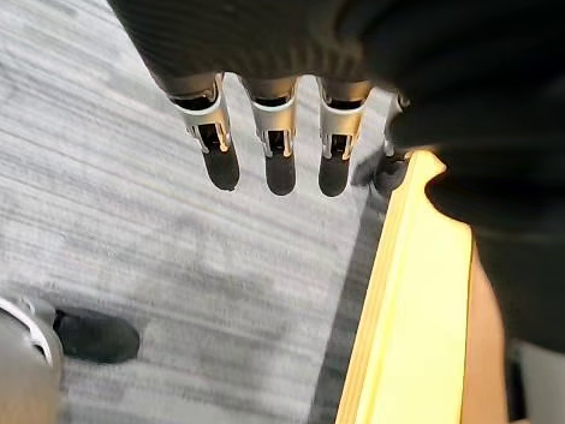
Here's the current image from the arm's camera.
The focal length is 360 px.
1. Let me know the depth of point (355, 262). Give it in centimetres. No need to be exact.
66 centimetres
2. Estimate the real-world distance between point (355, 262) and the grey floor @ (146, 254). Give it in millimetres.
359 millimetres
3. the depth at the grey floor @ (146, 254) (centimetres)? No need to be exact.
55 centimetres
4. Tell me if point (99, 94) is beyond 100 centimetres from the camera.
no
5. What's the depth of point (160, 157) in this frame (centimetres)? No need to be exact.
60 centimetres
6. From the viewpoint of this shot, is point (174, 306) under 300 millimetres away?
no
